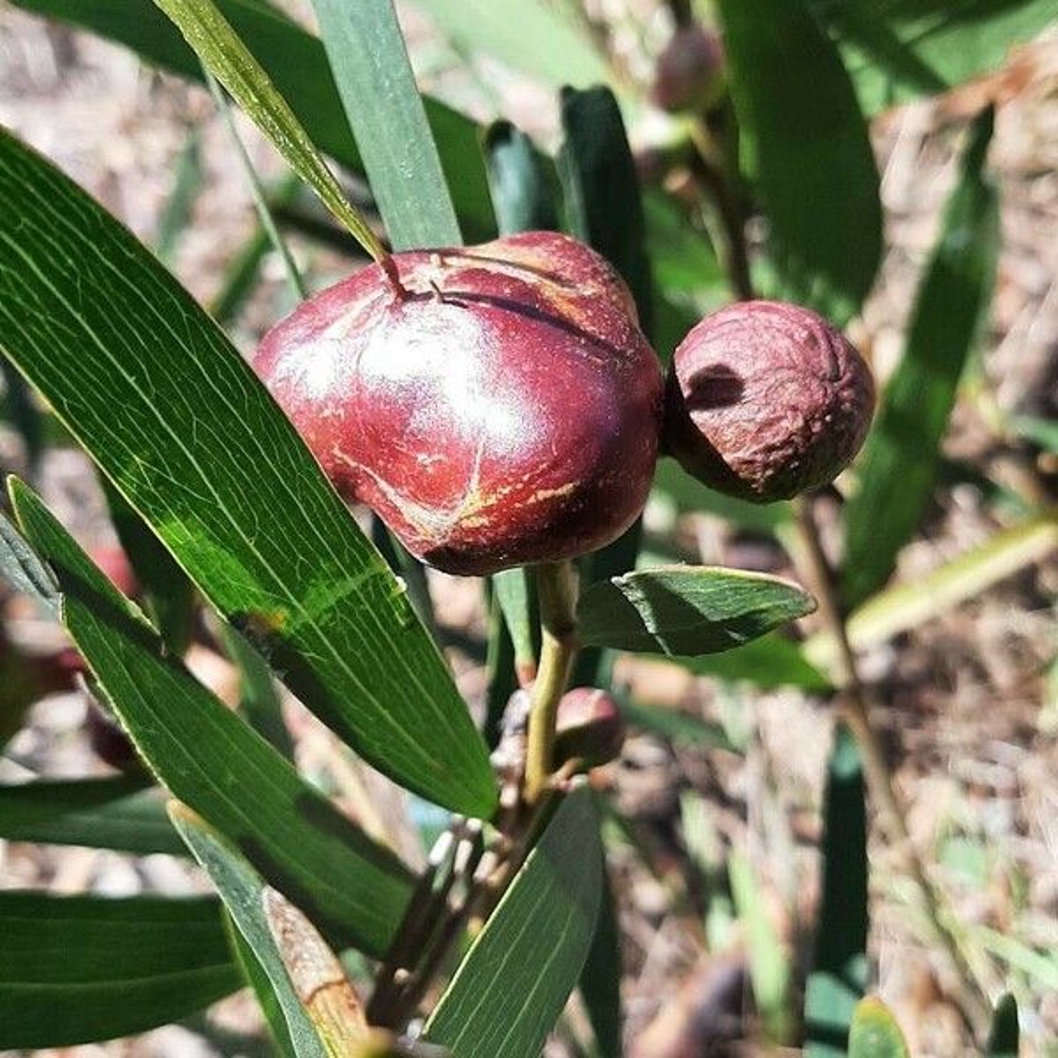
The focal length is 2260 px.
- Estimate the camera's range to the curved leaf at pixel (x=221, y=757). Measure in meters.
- Approximately 0.146 m.
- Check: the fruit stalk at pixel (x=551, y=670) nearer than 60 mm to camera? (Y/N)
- N.
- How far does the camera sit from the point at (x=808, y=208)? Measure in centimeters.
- Approximately 19.6 cm.
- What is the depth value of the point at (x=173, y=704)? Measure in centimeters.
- Approximately 14.2 cm.
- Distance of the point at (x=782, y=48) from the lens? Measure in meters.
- Approximately 0.181 m.
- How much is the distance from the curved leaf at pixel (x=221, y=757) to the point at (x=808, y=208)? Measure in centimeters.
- Approximately 7.9 cm.
